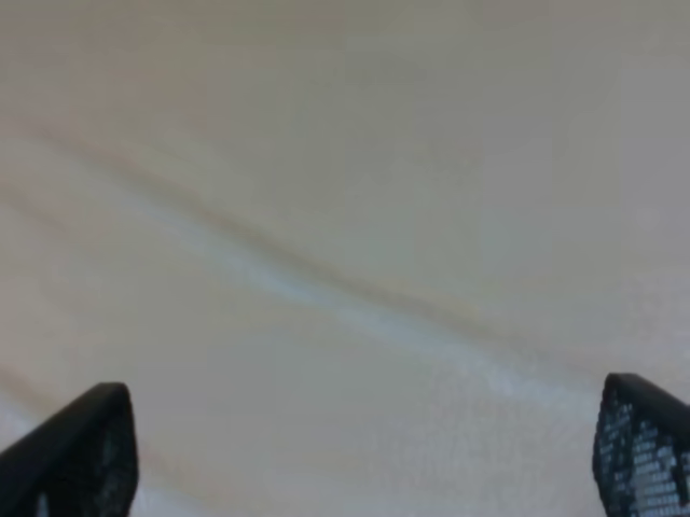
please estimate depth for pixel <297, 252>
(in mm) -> I'd estimate 402 mm.
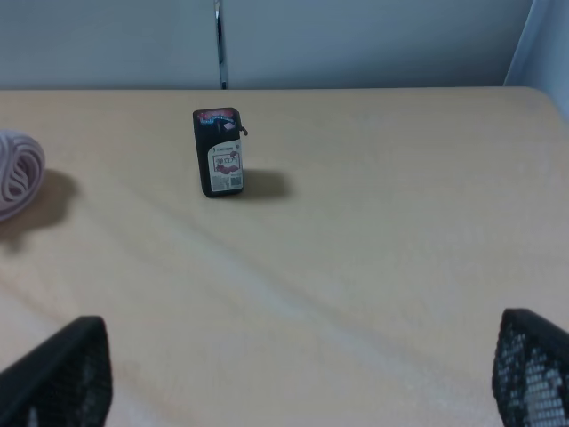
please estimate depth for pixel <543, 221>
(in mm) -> I'd estimate 526 mm.
